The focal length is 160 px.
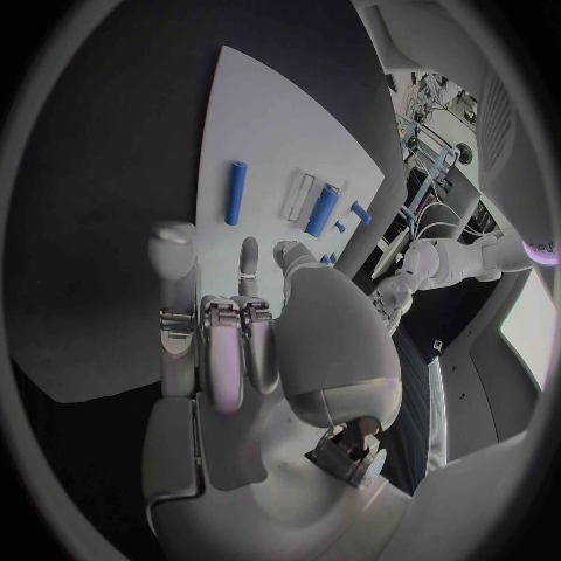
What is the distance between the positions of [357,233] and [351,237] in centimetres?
2.9

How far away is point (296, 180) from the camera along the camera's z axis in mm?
176

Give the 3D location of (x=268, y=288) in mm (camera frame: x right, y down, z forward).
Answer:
(-15, 13, 288)

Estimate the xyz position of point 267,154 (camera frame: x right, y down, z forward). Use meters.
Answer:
(-0.009, -0.098, 0.137)

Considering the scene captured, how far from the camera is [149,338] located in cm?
19.3

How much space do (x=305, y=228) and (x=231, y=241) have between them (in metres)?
0.125

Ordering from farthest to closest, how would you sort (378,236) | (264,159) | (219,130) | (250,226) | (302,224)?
(378,236) > (302,224) > (250,226) > (264,159) > (219,130)

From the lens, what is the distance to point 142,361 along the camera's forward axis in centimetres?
21.1

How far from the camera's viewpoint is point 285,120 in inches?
4.83

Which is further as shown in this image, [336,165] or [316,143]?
[336,165]

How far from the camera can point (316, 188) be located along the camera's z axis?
19.6cm

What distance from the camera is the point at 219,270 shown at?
187mm

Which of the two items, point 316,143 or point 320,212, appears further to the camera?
point 320,212

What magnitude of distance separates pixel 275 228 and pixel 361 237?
392 millimetres

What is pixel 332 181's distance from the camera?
212 millimetres

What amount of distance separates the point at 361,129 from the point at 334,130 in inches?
2.93

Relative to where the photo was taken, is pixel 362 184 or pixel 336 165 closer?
pixel 336 165

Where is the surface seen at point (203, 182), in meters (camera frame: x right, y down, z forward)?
(-0.063, -0.068, 0.120)

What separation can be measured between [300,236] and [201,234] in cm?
15.2

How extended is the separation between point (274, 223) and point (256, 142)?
3.50 inches

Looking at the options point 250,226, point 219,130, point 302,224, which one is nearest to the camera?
point 219,130

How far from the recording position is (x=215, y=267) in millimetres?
181

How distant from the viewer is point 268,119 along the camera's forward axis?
0.114 meters
